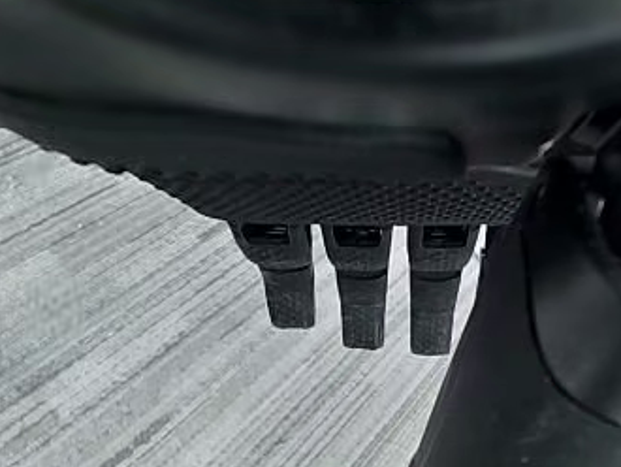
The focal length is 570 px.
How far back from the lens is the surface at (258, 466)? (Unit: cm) 68.1 cm
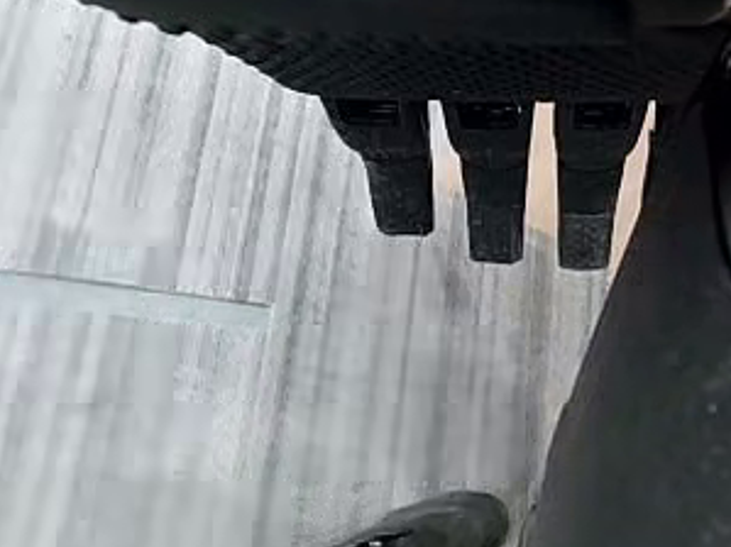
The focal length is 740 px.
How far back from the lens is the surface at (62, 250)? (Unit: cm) 67.4 cm
